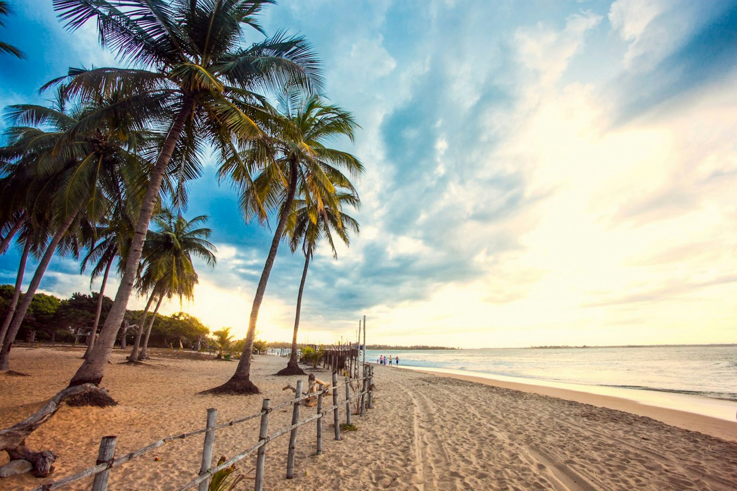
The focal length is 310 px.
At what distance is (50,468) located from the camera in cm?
379

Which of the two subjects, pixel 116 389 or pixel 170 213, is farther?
pixel 170 213

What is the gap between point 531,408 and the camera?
9.26m

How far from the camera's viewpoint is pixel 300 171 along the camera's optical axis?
10.9m

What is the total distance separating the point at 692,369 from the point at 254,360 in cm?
3874

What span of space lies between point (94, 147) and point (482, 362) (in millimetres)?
47775

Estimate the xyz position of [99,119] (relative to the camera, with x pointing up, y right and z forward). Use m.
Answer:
(2.83, -6.03, 6.96)

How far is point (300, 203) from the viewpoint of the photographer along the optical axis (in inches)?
545

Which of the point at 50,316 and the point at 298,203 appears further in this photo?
the point at 50,316

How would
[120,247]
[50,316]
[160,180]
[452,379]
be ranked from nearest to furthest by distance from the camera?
[160,180]
[120,247]
[452,379]
[50,316]

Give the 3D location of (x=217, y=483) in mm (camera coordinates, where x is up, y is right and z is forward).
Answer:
(-2363, -1497, 3088)

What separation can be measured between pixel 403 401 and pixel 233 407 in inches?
200

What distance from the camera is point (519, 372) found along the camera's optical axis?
27.5 m

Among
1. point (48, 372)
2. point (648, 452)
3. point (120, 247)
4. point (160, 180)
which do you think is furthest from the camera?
point (120, 247)

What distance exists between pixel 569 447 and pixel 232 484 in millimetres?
5700

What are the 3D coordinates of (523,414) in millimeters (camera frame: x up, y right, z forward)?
(-4548, 4156, 8359)

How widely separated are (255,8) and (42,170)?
7312 mm

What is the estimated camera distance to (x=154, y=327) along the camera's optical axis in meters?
37.9

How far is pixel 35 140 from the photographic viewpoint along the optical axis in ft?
29.9

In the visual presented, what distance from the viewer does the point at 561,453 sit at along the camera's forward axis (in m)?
5.31

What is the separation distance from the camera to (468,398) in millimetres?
10891

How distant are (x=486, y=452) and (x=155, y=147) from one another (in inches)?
412
